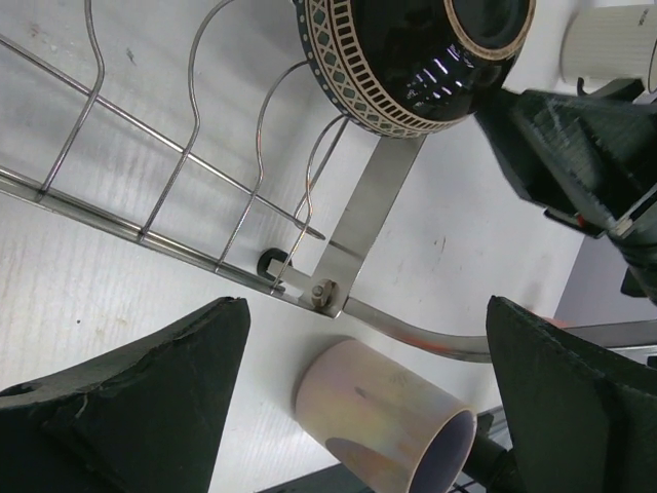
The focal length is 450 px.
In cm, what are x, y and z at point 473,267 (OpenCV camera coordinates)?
(15.9, 2.3, 47.5)

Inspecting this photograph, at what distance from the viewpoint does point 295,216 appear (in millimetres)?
285

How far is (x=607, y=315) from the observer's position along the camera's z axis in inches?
30.66

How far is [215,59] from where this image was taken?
222 mm

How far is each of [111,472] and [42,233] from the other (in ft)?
0.50

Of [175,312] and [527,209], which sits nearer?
[175,312]

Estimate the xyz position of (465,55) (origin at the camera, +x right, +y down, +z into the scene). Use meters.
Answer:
(0.051, -0.071, 0.163)

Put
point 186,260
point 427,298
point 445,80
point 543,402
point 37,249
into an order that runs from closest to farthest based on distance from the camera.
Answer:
1. point 543,402
2. point 445,80
3. point 37,249
4. point 186,260
5. point 427,298

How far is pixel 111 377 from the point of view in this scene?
84 millimetres

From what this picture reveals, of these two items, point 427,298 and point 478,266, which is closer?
point 427,298

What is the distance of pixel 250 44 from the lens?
0.23m

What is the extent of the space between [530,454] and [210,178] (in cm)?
19.5

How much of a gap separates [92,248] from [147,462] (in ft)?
0.48

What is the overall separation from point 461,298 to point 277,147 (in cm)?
30.0

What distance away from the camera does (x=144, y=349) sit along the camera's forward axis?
10.0 cm

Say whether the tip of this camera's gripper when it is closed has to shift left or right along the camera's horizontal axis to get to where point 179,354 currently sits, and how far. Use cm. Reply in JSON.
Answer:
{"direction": "left", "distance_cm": 4.5}

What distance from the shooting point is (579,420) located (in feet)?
0.26

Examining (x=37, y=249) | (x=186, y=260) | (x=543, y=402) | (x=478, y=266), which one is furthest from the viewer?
(x=478, y=266)

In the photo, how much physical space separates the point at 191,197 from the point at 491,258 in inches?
14.58

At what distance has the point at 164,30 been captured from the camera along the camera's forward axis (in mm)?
203

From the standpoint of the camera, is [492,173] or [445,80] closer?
[445,80]

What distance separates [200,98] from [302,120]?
64mm

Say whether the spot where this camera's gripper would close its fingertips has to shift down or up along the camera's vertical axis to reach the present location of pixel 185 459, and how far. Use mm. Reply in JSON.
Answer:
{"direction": "down", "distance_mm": 29}

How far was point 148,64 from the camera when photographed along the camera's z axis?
20.3cm

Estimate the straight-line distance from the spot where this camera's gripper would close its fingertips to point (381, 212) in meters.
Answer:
0.09

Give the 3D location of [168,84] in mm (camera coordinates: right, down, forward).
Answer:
(-73, -74, 211)

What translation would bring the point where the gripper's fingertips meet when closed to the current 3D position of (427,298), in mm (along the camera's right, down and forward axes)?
(85, 30, 279)
